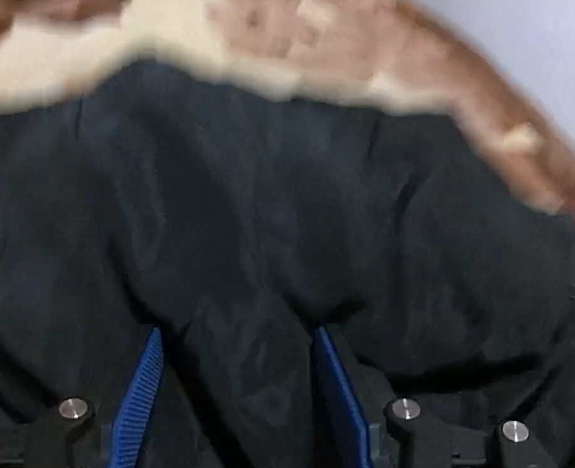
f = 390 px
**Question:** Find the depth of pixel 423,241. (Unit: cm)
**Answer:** 13.9

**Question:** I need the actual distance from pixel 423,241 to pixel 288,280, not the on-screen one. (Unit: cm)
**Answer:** 5.5

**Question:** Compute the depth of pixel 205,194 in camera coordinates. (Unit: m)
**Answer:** 0.128

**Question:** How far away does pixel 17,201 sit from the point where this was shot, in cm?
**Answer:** 11.3

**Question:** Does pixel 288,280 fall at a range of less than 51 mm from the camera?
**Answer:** Nope.

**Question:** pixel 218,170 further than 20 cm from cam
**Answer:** Nope.

